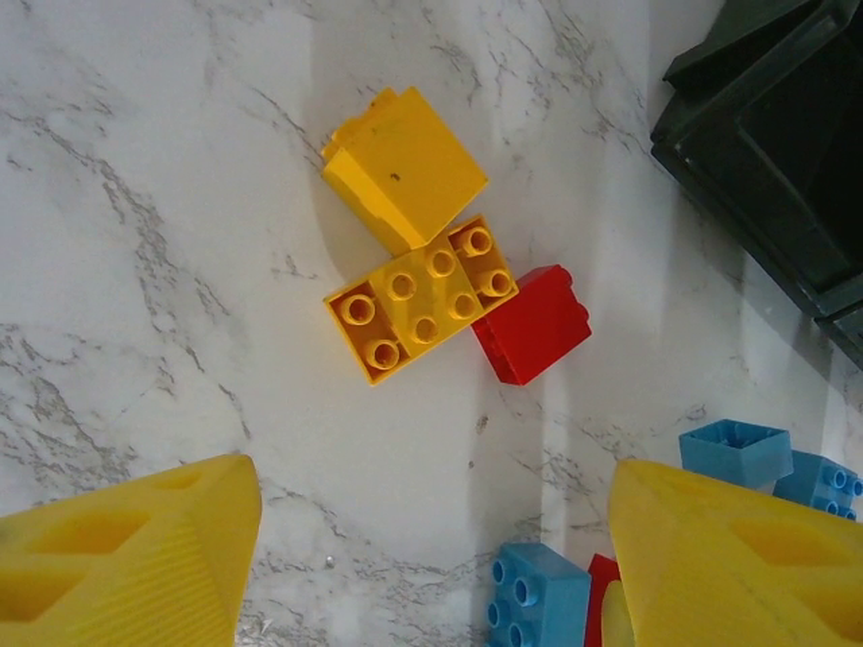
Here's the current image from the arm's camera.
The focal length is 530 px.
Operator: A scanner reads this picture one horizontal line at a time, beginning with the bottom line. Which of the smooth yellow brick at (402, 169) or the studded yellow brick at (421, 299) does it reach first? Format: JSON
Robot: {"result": "the studded yellow brick"}
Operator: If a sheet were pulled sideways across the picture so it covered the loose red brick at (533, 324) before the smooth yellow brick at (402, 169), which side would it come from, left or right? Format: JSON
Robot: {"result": "right"}
